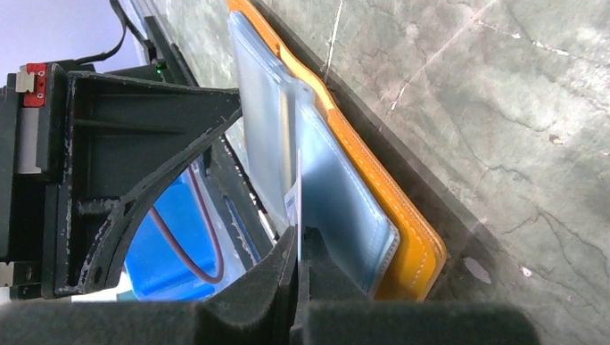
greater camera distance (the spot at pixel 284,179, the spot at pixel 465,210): The spot at pixel 284,179.
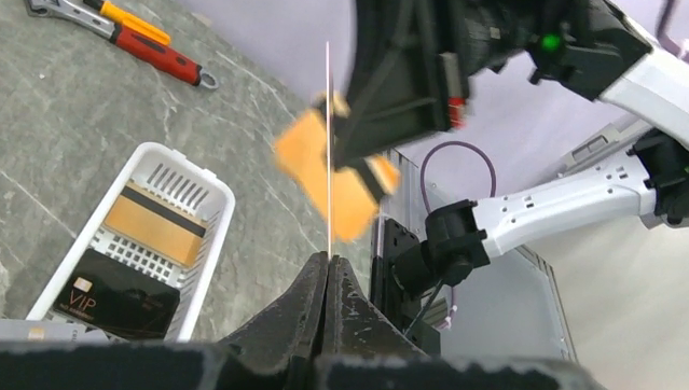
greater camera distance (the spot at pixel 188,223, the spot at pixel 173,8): The spot at pixel 173,8.
